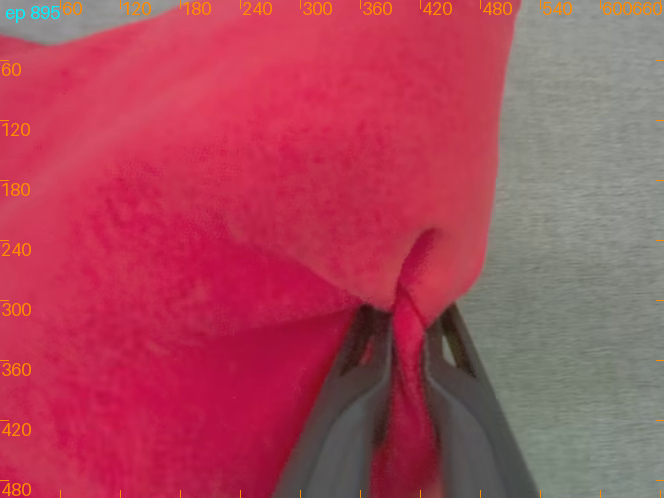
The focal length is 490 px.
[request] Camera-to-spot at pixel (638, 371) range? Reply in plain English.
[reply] From where the picture was taken, the spot at pixel (638, 371) is about 17.4 cm away.
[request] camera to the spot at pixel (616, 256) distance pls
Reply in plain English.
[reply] The spot at pixel (616, 256) sits 17.9 cm from the camera.
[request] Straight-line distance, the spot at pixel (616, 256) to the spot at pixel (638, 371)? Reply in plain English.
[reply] distance from the spot at pixel (616, 256) to the spot at pixel (638, 371) is roughly 4.5 cm
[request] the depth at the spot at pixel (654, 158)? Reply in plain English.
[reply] The distance from the camera to the spot at pixel (654, 158) comes out to 18.5 cm.
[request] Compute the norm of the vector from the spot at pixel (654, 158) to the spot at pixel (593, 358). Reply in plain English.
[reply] The estimated distance from the spot at pixel (593, 358) to the spot at pixel (654, 158) is 8.8 cm.
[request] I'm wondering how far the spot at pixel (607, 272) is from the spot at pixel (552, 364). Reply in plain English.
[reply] The 3D distance between the spot at pixel (552, 364) and the spot at pixel (607, 272) comes to 4.3 cm.
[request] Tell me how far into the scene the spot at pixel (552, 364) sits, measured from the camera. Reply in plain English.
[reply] The camera sees the spot at pixel (552, 364) at a depth of 17.4 cm.
